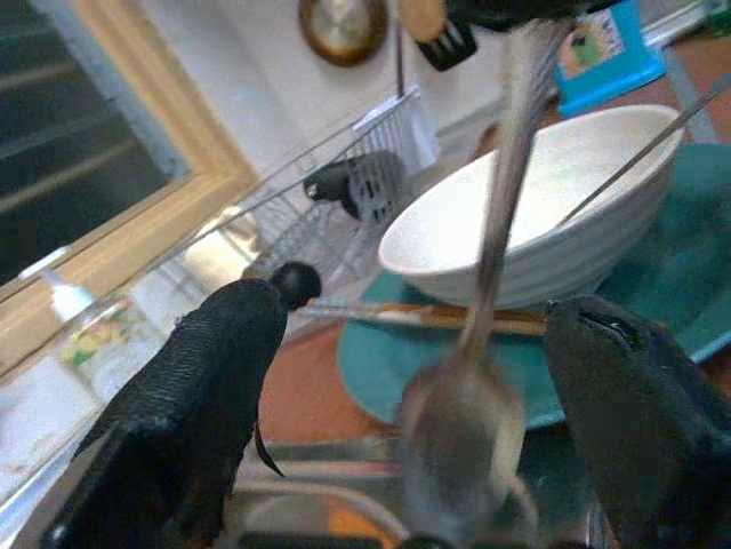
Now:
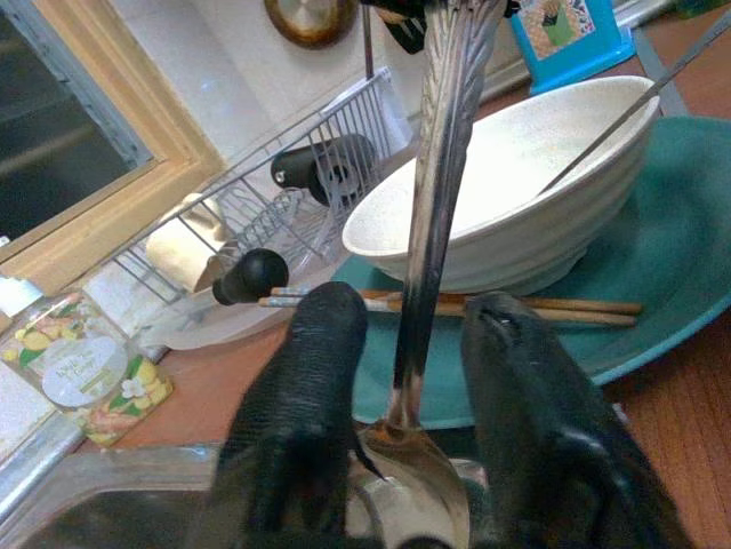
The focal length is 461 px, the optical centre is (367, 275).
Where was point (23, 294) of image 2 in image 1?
[78, 300]
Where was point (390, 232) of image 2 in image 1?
[423, 250]
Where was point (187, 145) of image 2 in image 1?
[223, 159]
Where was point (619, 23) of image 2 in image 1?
[648, 42]
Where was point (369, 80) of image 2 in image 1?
[400, 99]
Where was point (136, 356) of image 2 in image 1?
hidden
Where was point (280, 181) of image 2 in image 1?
[312, 194]
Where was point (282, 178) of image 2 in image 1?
[314, 192]
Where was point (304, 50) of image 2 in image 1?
[336, 68]
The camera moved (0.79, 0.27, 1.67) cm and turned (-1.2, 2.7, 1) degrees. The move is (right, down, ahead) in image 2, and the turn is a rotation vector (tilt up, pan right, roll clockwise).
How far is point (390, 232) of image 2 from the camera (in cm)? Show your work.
Same point in image 1: (423, 250)
Lens distortion: small
Without the rotation = (423, 250) rotated by (1.2, -2.7, -1) degrees = (401, 240)
Parallax in x = 401 − 390 = 11 px
Pixels from centre = 401 − 367 = 34 px
Depth = (focal length × move right − pixels from centre × move ahead) ÷ parallax = (461 × 0.79 − 34 × 1.67) ÷ 11 = (364.19 − 56.78) ÷ 11 = 307.41 ÷ 11 = 27.9 cm
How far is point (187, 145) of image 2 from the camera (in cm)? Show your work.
Same point in image 1: (223, 159)
Lens distortion: small
Without the rotation = (223, 159) rotated by (1.2, -2.7, -1) degrees = (196, 149)
Parallax in x = 196 − 187 = 9 px, too small to triangulate
Depth by eye ≈ 69.6 cm
